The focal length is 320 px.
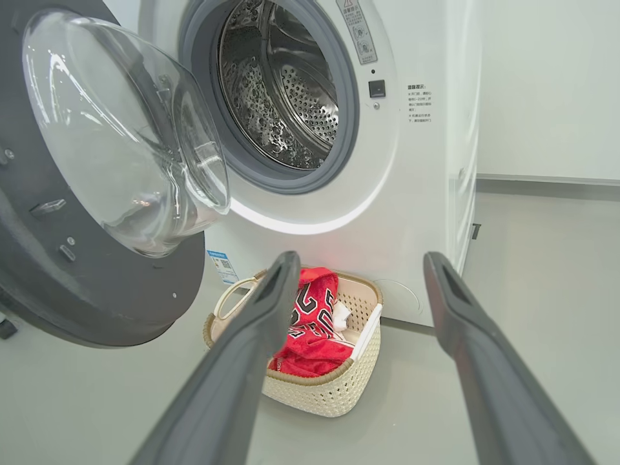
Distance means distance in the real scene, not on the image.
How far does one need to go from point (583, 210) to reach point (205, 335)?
1035 millimetres

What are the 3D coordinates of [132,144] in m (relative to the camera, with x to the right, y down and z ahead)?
(-0.183, -0.089, 0.354)

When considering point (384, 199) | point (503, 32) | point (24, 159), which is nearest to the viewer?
point (24, 159)

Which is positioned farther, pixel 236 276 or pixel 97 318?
pixel 236 276

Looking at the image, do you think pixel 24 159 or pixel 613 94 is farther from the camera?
pixel 613 94

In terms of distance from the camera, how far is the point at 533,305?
598mm

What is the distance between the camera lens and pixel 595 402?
0.41 metres

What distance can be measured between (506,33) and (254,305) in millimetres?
968

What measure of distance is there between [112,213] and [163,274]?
89 mm

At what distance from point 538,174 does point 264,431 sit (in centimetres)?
96.6

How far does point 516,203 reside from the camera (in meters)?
0.95

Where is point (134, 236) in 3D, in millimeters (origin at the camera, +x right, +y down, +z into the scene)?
(-185, 5, 357)

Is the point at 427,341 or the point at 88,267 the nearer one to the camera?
the point at 88,267

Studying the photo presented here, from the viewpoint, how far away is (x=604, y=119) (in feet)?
2.35

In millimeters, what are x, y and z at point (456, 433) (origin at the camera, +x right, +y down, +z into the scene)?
(222, 307, 436)

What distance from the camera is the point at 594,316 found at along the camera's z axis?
1.760 feet

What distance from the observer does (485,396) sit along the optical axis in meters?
0.06

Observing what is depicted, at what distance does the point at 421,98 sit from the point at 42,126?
379 mm

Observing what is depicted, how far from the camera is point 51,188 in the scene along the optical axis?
28.6 cm

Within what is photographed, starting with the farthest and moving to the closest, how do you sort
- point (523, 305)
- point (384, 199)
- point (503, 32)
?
1. point (503, 32)
2. point (523, 305)
3. point (384, 199)

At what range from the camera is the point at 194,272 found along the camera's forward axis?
0.44 metres

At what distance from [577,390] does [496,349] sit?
22.55 inches

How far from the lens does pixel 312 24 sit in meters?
0.41
